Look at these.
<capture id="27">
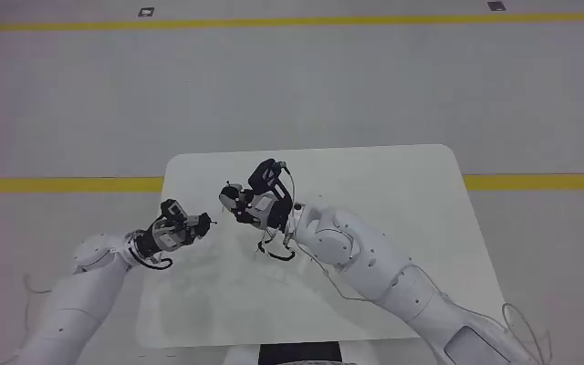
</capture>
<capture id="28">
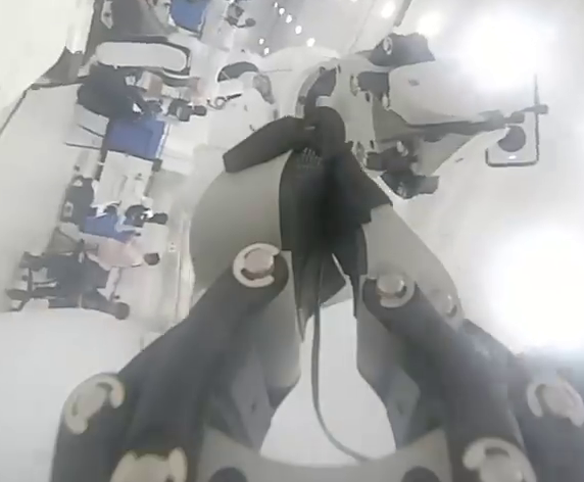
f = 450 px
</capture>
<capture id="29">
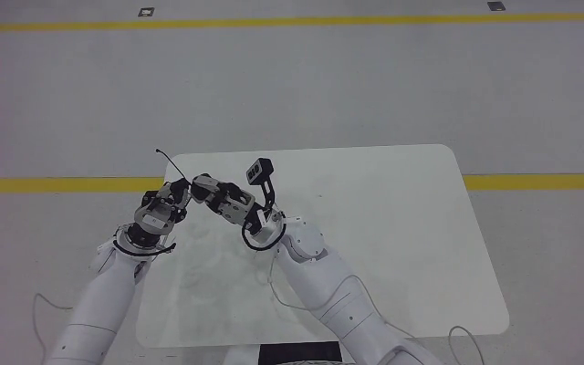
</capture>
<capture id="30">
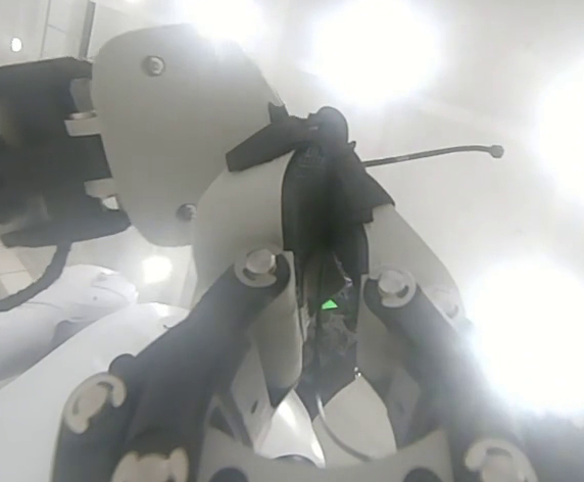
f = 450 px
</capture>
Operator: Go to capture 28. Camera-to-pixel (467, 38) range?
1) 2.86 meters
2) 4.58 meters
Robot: 2) 4.58 meters
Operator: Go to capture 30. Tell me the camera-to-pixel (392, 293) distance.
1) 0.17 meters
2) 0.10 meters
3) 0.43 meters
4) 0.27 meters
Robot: 2) 0.10 meters
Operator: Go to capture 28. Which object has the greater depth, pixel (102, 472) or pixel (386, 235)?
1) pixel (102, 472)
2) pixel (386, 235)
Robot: 2) pixel (386, 235)
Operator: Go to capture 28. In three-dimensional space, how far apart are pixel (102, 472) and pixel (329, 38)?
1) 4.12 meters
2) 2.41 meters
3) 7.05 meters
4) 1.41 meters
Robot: 3) 7.05 meters
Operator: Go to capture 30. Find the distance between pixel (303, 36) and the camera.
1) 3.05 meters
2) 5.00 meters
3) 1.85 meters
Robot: 1) 3.05 meters
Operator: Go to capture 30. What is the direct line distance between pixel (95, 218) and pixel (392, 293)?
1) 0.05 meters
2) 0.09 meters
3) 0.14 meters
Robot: 3) 0.14 meters
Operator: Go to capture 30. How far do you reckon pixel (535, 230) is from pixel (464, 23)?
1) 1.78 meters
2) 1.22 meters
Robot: 2) 1.22 meters
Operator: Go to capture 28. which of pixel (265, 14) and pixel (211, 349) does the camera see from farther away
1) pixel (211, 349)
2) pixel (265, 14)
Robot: 2) pixel (265, 14)
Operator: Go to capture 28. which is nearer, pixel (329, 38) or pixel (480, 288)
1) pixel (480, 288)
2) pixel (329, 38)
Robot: 1) pixel (480, 288)
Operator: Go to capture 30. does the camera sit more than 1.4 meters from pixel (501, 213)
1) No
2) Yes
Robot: 2) Yes
